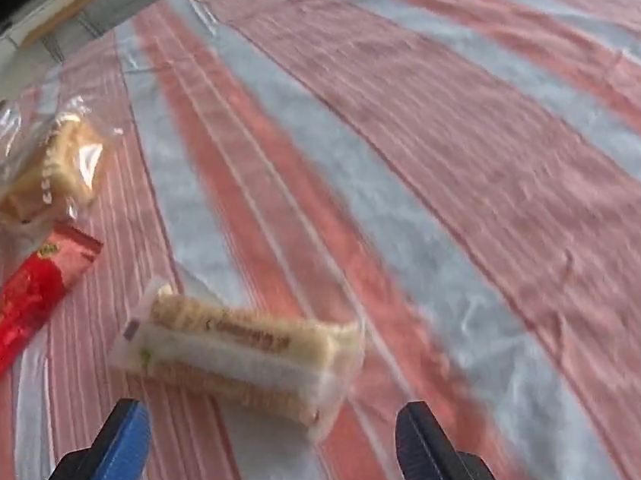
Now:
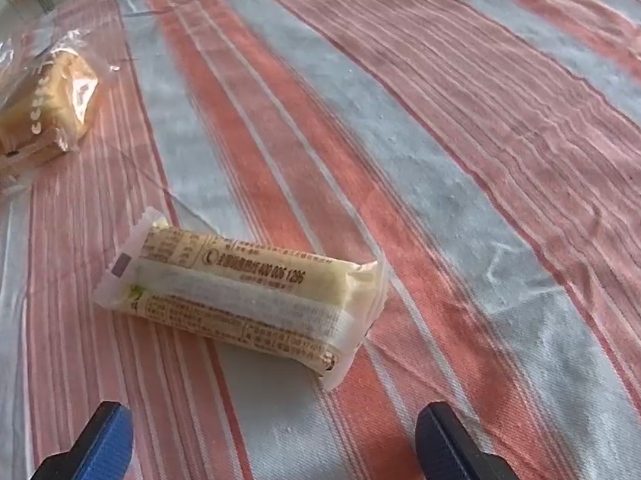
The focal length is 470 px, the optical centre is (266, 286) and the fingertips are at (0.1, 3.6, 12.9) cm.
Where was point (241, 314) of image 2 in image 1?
[236, 377]
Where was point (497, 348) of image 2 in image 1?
[470, 396]
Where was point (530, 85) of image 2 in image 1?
[508, 131]
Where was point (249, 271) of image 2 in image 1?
[243, 337]
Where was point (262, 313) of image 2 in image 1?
[254, 375]
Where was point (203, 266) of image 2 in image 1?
[203, 333]
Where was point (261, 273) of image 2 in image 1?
[254, 338]
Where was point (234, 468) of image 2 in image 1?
out of view
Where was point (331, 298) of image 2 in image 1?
[314, 360]
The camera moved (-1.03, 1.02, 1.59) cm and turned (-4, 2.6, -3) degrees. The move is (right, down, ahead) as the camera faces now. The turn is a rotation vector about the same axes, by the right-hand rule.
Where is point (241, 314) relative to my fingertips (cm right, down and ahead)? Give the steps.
Same point in image 1: (236, 377)
Lens distortion: small
Corrected for the turn = (236, 377) rotated by (4, -2.6, 3) degrees = (211, 341)
Parallax in x = 211 - 241 = -30 px
Pixels from centre = 211 - 266 = -55 px
Depth = (focal length * move right - pixels from centre * move ahead) / parallax = (470 * (-1.03) - (-55) * 1.59) / (-30) = (-484.1 - (-87.45)) / (-30) = -396.65 / (-30) = 13.2 cm
Right of the camera = (x - centre x) * depth / focal length = (241 - 266) * 13.2 / 470 = -0.7 cm
Down from the camera = (y - centre y) * depth / focal length = (314 - 286) * 13.2 / 470 = 0.8 cm
Offset = (right, down, depth) - fingertips = (-0.7, 0.8, 13.2) - (0.1, 3.6, 12.9) = (-0.8, -2.8, 0.3) cm
If I closed now, would that point be between the fingertips? no
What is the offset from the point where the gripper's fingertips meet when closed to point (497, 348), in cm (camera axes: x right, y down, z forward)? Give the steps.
Same point in image 1: (470, 396)
Lens distortion: large, but it has little effect on this depth
Corrected for the turn = (470, 396) rotated by (4, -2.6, 3) degrees = (437, 370)
Parallax in x = 437 - 497 = -60 px
Pixels from centre = 437 - 266 = 171 px
Depth = (focal length * move right - pixels from centre * move ahead) / parallax = (470 * (-1.03) - 171 * 1.59) / (-60) = (-484.1 - 271.89) / (-60) = -755.99 / (-60) = 12.6 cm
Right of the camera ≈ 6.8 cm
Down from the camera ≈ 1.8 cm
Offset = (right, down, depth) - fingertips = (6.8, 1.8, 12.6) - (0.1, 3.6, 12.9) = (6.7, -1.8, -0.3) cm
If I closed now, would that point be between the fingertips? no
